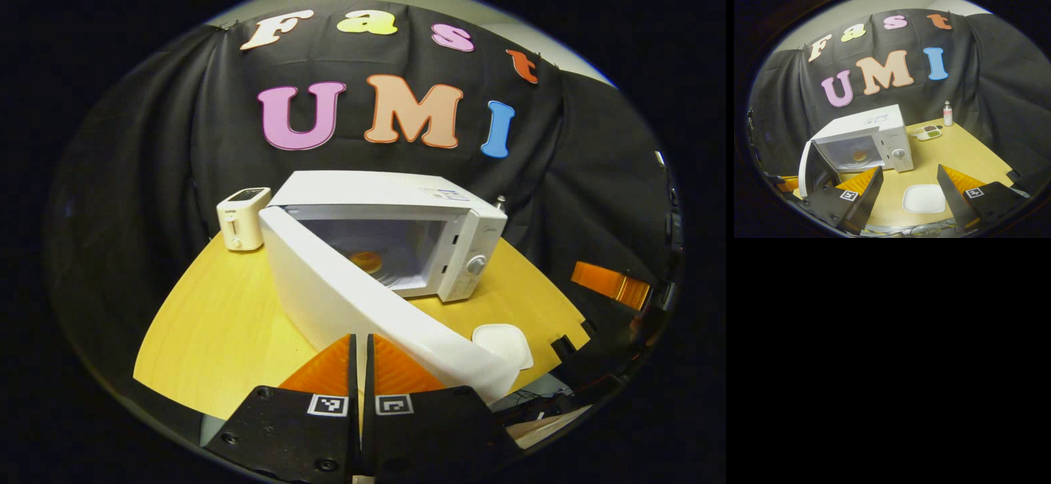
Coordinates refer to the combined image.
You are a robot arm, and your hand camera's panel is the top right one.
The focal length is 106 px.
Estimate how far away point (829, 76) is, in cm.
56.5
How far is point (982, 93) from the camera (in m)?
0.702
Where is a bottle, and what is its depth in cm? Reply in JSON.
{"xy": [948, 113], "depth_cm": 66.6}
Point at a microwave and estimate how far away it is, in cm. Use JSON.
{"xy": [868, 140], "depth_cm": 61.7}
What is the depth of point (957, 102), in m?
0.797
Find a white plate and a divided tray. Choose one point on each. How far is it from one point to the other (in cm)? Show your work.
White plate: pixel (924, 198), depth ≈ 27.0 cm
Divided tray: pixel (928, 132), depth ≈ 66.9 cm
Offset in the image plane ≈ 23.2 cm
Depth offset = 66.9 − 27.0 = 39.9 cm
Distance = √(offset in the image plane² + depth offset²) = √(23.2² + 39.9²) = 46.2 cm
